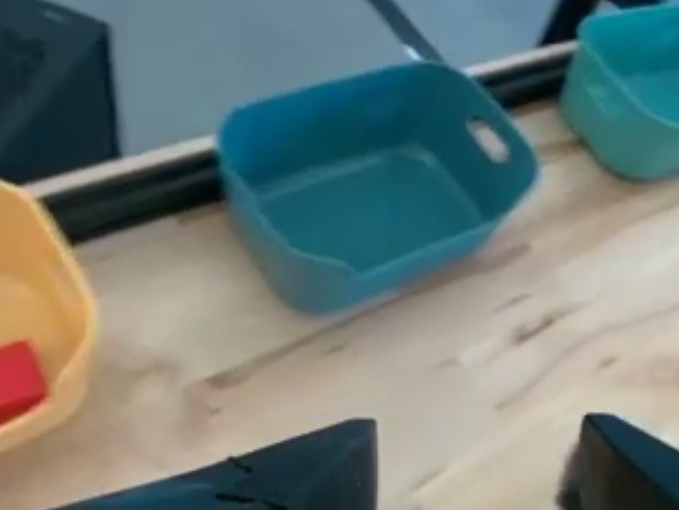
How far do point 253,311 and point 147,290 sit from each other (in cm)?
5.3

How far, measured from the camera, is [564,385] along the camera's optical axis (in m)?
0.386

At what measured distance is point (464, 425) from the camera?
36.2 cm

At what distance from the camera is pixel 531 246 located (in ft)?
1.450

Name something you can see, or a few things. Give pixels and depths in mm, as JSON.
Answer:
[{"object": "orange bin", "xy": [31, 244], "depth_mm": 339}, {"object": "teal bin", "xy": [610, 117], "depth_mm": 470}, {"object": "blue bin", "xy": [267, 128], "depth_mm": 399}]

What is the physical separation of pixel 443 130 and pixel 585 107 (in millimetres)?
109

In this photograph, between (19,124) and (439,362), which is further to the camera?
(19,124)

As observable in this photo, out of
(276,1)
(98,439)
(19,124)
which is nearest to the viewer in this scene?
(98,439)

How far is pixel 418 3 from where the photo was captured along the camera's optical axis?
6.709 ft

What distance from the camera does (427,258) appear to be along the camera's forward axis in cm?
38.3

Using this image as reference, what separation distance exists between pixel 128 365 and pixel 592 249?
10.80 inches

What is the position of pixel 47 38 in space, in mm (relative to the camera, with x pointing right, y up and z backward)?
(-314, 232, -867)

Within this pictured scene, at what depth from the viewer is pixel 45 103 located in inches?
32.05

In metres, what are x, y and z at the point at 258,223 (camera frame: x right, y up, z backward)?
(-0.036, 0.013, -0.346)

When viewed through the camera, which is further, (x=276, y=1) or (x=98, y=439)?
(x=276, y=1)

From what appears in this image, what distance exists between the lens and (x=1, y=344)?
346 mm

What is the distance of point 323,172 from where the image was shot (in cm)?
44.0

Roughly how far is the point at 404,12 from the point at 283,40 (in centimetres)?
35.7
